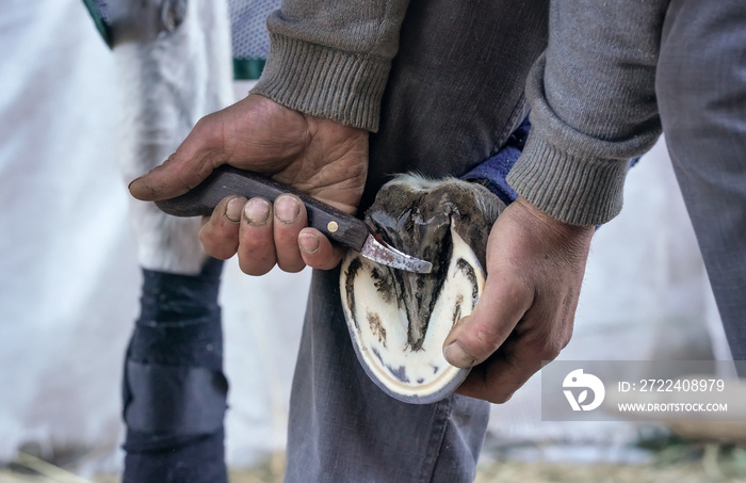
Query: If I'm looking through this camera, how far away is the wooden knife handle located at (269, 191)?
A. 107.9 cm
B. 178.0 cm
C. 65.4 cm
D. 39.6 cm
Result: C. 65.4 cm
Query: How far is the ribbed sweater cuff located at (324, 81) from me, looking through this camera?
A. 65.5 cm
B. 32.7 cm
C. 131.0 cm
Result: A. 65.5 cm
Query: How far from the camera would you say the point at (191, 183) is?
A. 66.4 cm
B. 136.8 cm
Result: A. 66.4 cm
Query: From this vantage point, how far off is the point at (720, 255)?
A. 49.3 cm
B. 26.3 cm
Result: A. 49.3 cm
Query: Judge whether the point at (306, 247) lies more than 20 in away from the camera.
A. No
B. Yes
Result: B. Yes
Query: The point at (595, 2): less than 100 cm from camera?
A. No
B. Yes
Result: B. Yes
